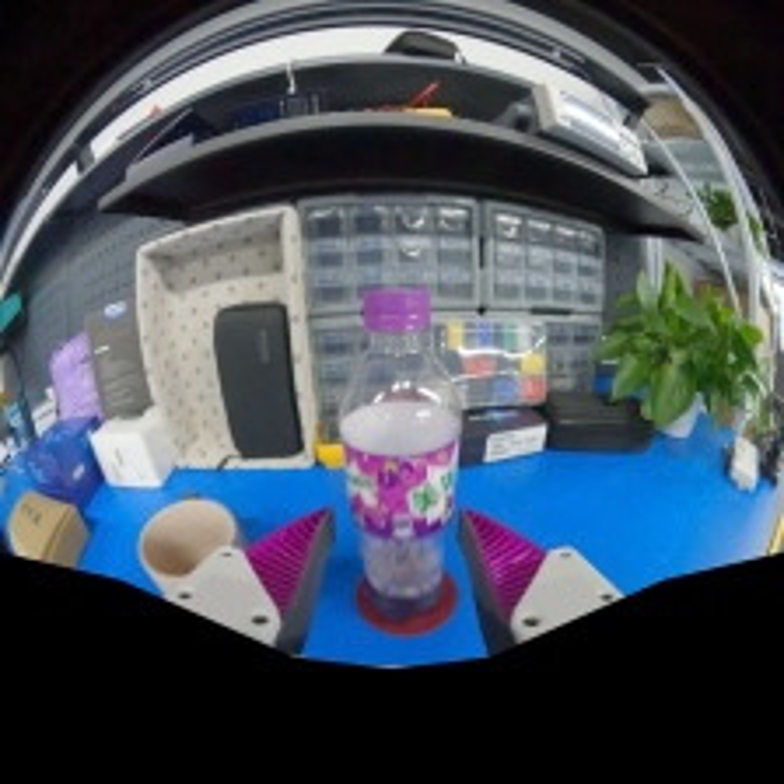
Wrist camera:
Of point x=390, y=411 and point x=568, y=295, point x=390, y=411 is lower.
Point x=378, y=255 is 28.2 centimeters above the tabletop.
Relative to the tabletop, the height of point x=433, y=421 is 19.0 centimeters.
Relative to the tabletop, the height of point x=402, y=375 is 20.8 centimeters.
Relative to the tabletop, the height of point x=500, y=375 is 10.4 centimeters.
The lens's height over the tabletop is 24.7 centimeters.
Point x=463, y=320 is 18.4 centimeters above the tabletop.
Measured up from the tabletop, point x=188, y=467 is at 0.0 centimeters.
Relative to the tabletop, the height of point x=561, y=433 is 3.7 centimeters.
